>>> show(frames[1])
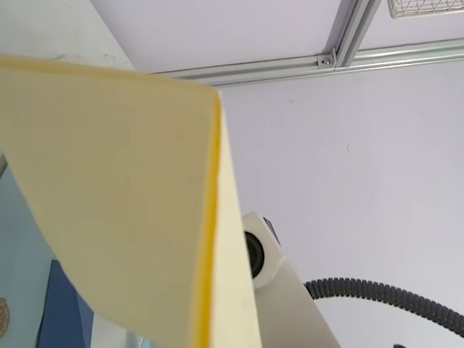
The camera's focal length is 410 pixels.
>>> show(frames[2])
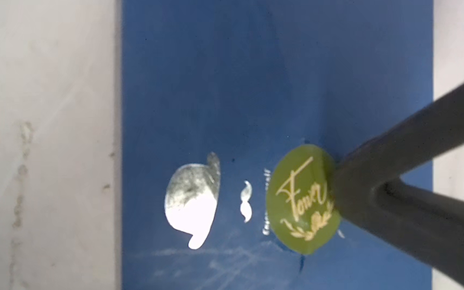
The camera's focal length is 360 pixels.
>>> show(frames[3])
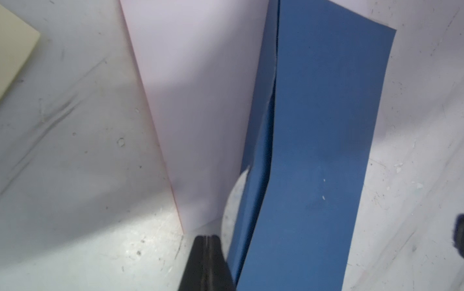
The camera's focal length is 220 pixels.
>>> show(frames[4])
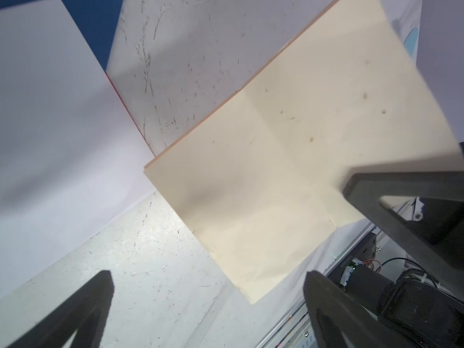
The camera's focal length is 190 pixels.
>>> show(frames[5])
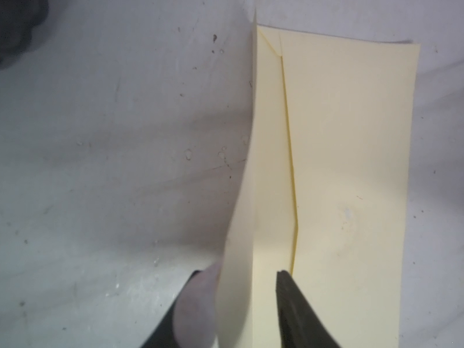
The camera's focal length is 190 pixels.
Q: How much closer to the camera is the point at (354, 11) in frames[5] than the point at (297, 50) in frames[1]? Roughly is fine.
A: 642 mm.
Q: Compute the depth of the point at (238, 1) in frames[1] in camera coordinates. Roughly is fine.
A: 597 mm.
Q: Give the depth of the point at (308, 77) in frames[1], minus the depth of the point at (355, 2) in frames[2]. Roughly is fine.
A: 675 mm.
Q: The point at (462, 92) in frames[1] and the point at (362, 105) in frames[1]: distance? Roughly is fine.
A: 199 mm.
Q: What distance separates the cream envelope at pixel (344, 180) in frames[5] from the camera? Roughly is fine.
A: 125 mm.
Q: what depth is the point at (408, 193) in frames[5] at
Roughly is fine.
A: 132 mm.
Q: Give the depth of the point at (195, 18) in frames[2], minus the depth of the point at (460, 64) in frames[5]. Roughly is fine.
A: -31 mm.
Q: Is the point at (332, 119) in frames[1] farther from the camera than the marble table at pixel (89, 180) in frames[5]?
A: Yes.
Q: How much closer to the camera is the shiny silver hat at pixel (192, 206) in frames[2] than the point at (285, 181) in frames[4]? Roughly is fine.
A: 30 mm.
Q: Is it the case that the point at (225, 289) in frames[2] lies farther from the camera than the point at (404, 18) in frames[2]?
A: No.
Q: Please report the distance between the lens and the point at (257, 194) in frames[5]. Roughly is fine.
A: 118 mm.
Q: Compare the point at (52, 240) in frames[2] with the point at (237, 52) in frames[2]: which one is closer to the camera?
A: The point at (52, 240) in frames[2].
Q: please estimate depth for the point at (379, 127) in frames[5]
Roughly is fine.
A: 125 mm.
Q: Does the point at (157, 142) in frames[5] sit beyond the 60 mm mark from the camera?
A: Yes.
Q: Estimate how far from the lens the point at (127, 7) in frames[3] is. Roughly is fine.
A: 99 mm.
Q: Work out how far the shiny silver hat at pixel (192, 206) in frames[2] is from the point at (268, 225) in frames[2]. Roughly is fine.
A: 24 mm.
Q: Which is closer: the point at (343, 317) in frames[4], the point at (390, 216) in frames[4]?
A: The point at (343, 317) in frames[4].
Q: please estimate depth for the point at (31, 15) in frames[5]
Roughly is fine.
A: 90 mm.
